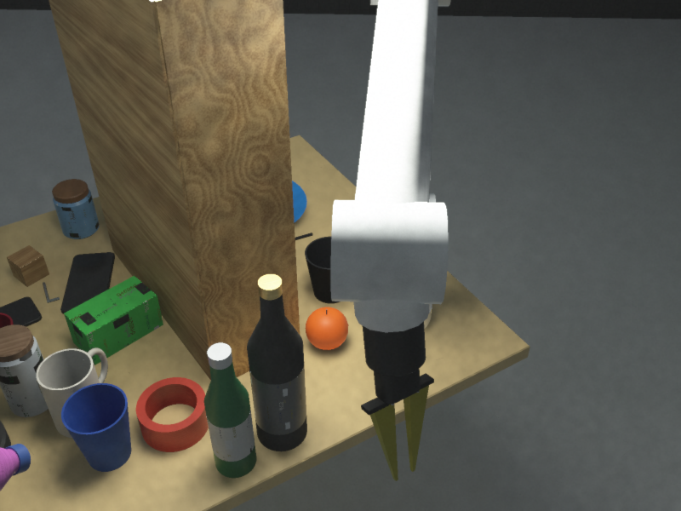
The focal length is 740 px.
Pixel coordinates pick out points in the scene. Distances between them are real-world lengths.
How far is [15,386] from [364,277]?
654 millimetres

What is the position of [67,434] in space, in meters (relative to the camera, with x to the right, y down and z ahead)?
(-0.407, 0.267, 1.109)

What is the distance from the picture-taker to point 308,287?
4.489 feet

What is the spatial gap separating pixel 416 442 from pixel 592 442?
1.321 metres

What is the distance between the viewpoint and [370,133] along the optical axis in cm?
80.5

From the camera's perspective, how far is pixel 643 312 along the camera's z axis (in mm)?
2386

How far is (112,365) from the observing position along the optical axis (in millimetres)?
1222

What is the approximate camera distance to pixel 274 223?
1067mm

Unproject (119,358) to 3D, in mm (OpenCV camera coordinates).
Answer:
(-367, 170, 1235)

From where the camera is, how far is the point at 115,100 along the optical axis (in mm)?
1041

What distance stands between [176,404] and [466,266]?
1.574 m

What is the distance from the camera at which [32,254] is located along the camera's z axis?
1369mm

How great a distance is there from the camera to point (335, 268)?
69.9cm

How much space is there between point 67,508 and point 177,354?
0.993 ft

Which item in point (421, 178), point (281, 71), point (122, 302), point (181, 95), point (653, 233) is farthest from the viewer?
point (653, 233)

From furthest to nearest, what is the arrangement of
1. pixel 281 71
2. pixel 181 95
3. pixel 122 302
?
pixel 122 302
pixel 281 71
pixel 181 95

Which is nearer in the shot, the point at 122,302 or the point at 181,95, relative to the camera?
the point at 181,95

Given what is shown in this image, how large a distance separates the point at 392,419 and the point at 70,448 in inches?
21.47

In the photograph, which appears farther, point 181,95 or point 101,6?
point 101,6

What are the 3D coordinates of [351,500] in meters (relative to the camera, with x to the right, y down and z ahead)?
(0.027, 0.616, 1.871)

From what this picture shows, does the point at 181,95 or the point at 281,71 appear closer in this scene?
the point at 181,95

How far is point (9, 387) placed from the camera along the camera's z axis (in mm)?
1090

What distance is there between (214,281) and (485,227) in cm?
182.1
